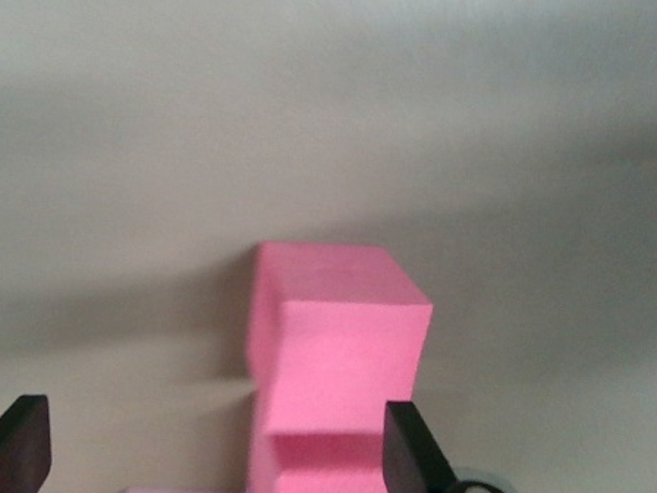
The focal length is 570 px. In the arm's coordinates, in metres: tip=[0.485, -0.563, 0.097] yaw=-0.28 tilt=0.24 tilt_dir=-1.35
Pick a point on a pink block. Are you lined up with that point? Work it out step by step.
Pink block: pixel (339, 319)
Spot straight below the gripper: (203, 276)
Error right in the image ~ 0.050 m
Error up in the image ~ 0.004 m
Image right, in the arm's axes = (cos(yaw), sin(yaw)) = (cos(-0.28), sin(-0.28)) = (0.961, -0.276)
Image up, in the arm's axes = (-sin(yaw), cos(yaw)) = (0.276, 0.961)
Move = error right * image right + error up * image up = 0.050 * (0.961, -0.276) + 0.004 * (0.276, 0.961) = (0.049, -0.010) m
Target = tip + move = (0.485, -0.563) + (0.049, -0.010) = (0.534, -0.573) m
Length of the move = sqrt(0.049**2 + (-0.010)**2) = 0.050 m
Lined up (within 0.02 m)? 0.050 >= 0.02, so no
